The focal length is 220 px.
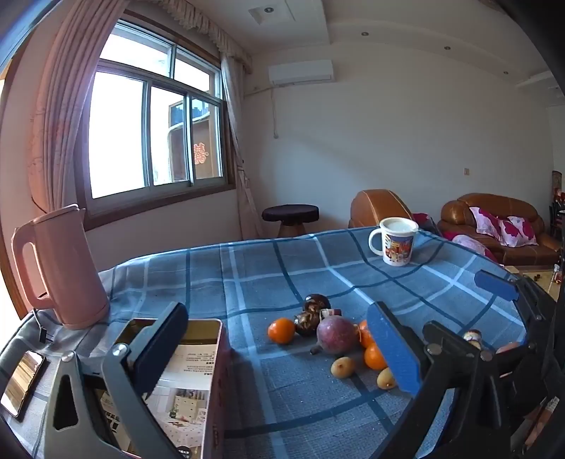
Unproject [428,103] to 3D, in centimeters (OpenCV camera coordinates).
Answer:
(187.0, -170.1, 174.3)

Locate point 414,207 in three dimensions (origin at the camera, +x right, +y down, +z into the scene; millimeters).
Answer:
(1672, -414, 2214)

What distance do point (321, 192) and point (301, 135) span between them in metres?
0.741

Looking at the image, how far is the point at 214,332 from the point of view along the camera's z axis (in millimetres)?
263

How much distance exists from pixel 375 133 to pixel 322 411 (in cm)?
263.7

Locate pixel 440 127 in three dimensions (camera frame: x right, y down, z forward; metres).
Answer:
(2.022, -1.406, 1.794)

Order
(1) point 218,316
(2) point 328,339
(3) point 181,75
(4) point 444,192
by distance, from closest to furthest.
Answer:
(2) point 328,339
(1) point 218,316
(3) point 181,75
(4) point 444,192

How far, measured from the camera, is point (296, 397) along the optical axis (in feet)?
0.607

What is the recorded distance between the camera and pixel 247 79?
2.228 metres

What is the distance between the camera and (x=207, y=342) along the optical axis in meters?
0.270

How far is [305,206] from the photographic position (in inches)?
92.75

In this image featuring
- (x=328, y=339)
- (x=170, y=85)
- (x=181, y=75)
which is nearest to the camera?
(x=328, y=339)

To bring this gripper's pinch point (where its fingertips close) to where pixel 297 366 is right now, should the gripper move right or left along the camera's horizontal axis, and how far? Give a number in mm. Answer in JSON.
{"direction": "right", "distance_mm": 26}

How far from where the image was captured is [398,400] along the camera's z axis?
0.508ft

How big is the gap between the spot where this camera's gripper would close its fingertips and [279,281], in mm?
304

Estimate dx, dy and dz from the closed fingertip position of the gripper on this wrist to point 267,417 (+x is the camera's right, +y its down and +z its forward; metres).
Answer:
(-0.008, 0.138, 0.031)

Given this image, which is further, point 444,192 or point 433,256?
point 444,192

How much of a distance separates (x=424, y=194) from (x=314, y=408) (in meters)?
2.732

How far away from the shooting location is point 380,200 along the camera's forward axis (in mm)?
1365

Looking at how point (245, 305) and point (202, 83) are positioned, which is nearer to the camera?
point (245, 305)

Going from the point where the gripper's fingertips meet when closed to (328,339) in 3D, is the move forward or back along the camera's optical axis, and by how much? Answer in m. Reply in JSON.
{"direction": "forward", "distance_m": 0.097}

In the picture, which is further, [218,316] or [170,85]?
[170,85]

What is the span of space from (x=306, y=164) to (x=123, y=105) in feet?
6.609

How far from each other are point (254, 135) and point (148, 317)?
259.5 cm

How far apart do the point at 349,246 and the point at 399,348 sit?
1.542 ft

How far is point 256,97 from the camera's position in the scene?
7.519 ft

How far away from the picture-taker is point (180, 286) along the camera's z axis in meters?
0.407
